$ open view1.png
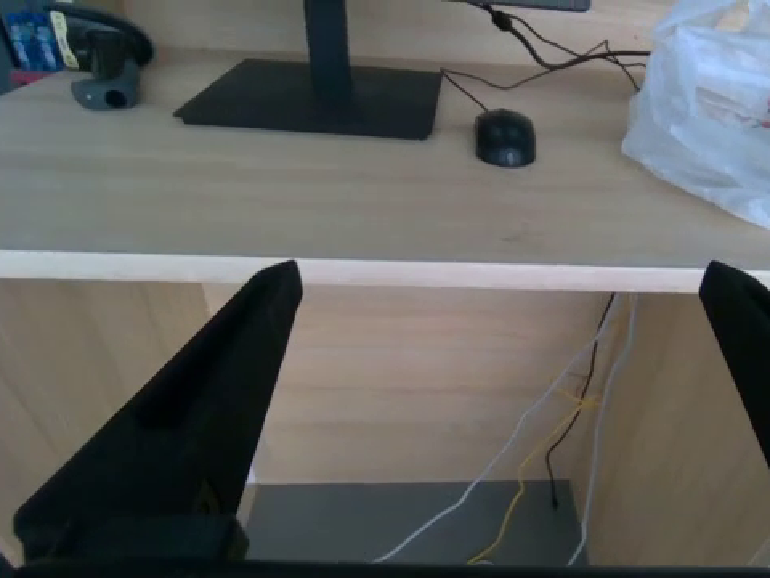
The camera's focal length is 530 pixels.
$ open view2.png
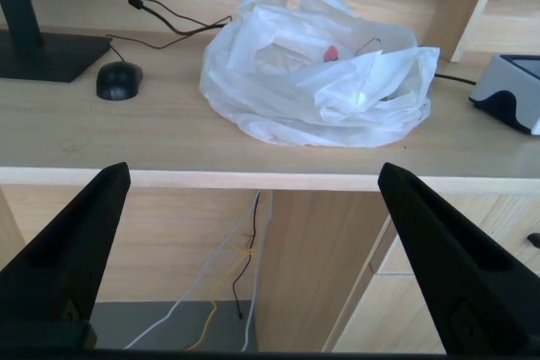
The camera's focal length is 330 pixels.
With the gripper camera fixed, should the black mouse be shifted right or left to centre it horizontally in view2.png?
right
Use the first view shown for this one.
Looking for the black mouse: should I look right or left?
right
